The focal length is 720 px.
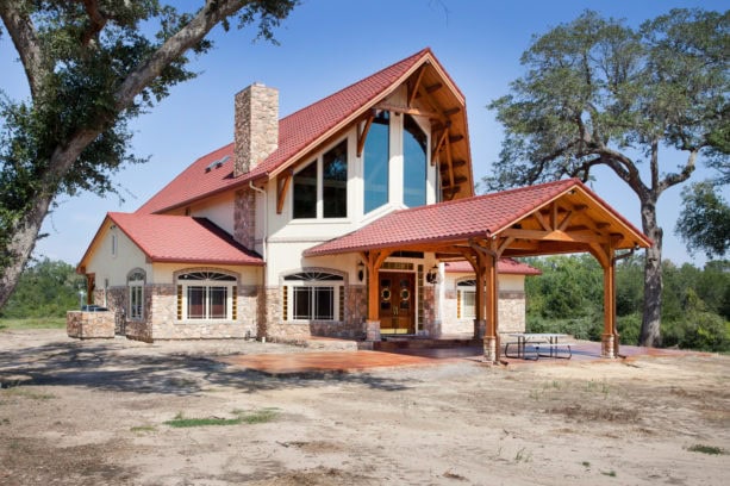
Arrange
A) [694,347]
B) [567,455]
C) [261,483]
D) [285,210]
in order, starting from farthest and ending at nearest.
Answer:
1. [694,347]
2. [285,210]
3. [567,455]
4. [261,483]

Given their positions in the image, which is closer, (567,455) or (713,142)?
(567,455)

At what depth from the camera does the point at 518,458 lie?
6871 millimetres

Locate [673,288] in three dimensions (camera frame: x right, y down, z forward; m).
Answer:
(17.10, 2.54, 39.84)

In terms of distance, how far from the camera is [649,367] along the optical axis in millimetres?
16422

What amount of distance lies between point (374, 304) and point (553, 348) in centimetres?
510

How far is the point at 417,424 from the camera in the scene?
8789 millimetres

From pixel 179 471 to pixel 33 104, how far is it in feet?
25.1

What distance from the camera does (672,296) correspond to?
32875mm

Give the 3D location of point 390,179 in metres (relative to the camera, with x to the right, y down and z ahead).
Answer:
(0.78, -1.98, 22.30)

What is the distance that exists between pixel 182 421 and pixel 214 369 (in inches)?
230

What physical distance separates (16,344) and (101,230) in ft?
19.5

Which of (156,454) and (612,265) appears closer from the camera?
(156,454)

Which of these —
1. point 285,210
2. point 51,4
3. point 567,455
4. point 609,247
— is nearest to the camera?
point 567,455

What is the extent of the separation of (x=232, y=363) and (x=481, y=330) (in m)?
9.06

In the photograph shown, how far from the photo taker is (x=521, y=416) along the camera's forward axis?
9.56 metres

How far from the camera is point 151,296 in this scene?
2033 cm

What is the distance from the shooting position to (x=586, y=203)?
16.4 m

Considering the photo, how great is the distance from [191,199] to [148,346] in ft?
23.0

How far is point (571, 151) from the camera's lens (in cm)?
2581

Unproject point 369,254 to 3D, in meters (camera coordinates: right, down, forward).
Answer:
(0.13, 0.31, 19.56)

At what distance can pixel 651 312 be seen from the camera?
2477cm
